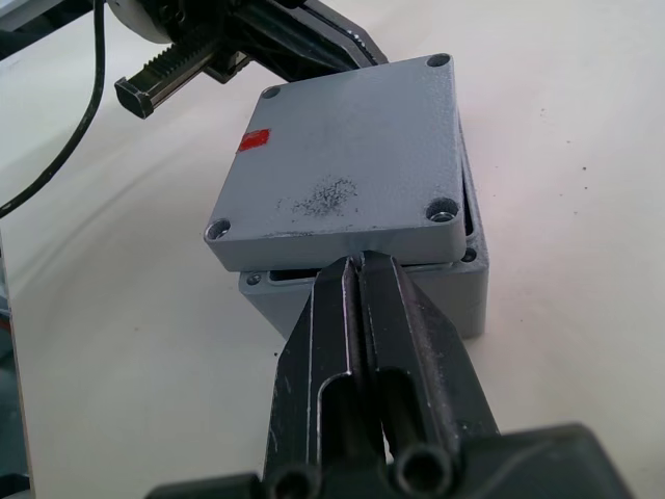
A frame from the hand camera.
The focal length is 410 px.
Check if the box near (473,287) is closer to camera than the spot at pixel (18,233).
Yes.
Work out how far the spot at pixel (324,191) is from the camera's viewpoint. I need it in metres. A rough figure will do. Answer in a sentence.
In camera coordinates, the spot at pixel (324,191) has a depth of 0.11 m.
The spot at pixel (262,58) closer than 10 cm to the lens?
No.
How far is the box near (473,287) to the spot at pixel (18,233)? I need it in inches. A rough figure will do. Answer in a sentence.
The spot at pixel (18,233) lies at a distance from the box near (473,287) of about 10 in.
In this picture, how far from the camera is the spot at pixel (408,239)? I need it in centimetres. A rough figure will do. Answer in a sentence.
In camera coordinates, the spot at pixel (408,239) has a depth of 10 cm.
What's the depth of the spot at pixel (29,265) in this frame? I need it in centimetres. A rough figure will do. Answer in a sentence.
The camera sees the spot at pixel (29,265) at a depth of 21 cm.
